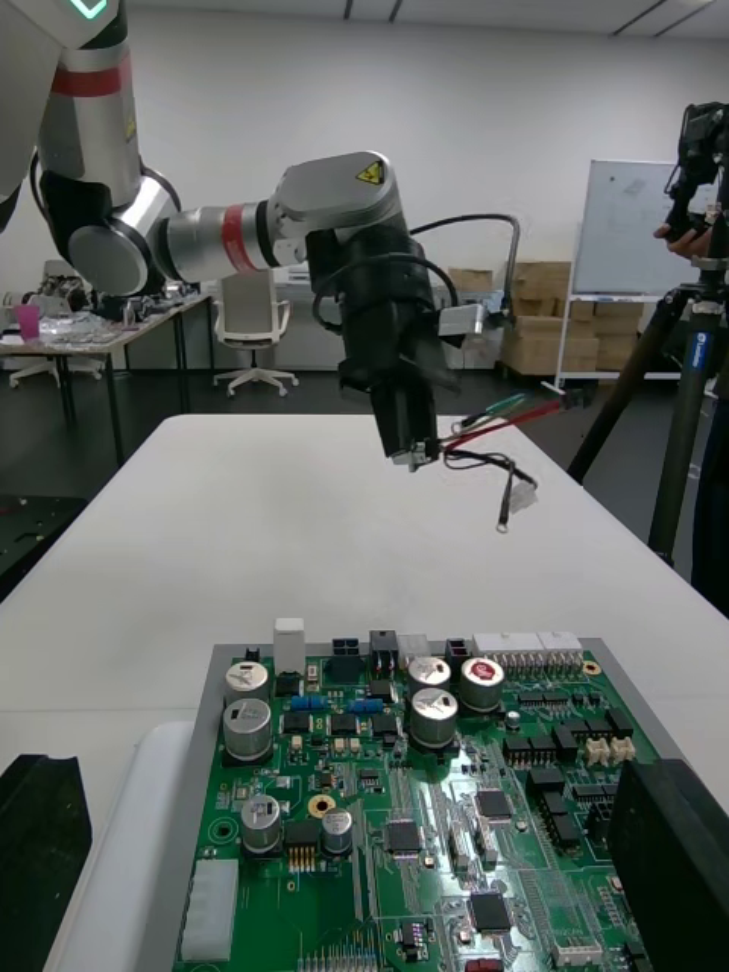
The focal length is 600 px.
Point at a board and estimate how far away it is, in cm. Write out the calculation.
Position in the image: (621, 210)
Edge pixels: (635, 294), (637, 161)
Size in pixels = √((637 − 635)² + (294 − 161)²) = 133 px
Actual size ≈ 91.0 cm
Distance = focal length × actual size ÷ size in pixels = 600 × 91.0 ÷ 133 = 410.5 cm
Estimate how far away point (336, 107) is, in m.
4.690
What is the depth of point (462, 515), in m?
0.807
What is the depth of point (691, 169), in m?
1.024
